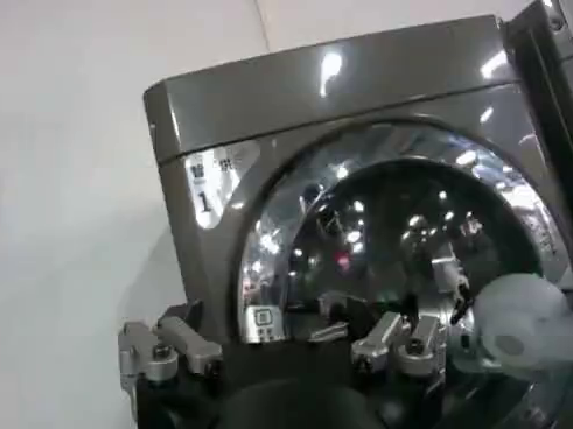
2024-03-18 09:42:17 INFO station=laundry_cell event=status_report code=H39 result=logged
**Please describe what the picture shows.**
The picture shows a tilted view of a dark, glossy front-loading laundry machine with a round, reflective door beside a pale wall, with metallic gripper parts along the lower edge.

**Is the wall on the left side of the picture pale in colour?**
Yes, the wall on the left is pale.

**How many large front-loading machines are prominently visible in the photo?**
One machine.

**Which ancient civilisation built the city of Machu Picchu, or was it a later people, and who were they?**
Machu Picchu was built by the Inca in the fifteenth century.

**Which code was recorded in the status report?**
H39

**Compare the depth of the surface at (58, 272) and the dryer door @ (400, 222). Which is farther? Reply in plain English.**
Probably the surface at (58, 272).

